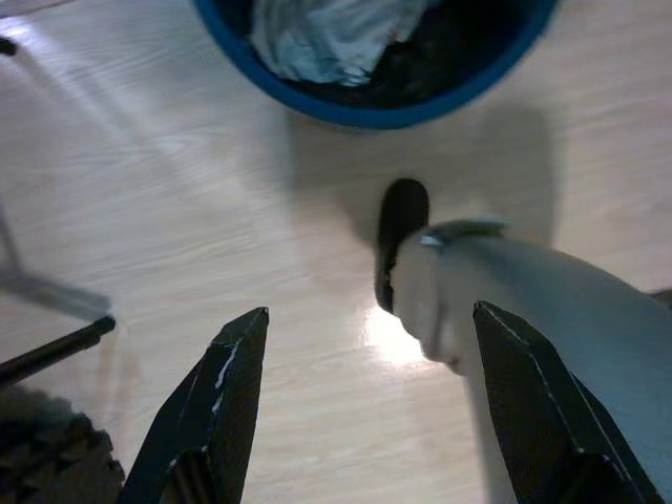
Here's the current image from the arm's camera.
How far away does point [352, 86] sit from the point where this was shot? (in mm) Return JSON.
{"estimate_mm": 429}
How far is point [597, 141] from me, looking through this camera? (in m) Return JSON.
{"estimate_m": 0.562}
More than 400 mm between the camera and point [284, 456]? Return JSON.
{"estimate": true}
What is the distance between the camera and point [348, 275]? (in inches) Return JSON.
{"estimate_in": 23.8}
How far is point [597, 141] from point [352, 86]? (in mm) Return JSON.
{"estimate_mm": 358}
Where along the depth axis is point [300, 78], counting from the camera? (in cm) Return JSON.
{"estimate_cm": 42.8}
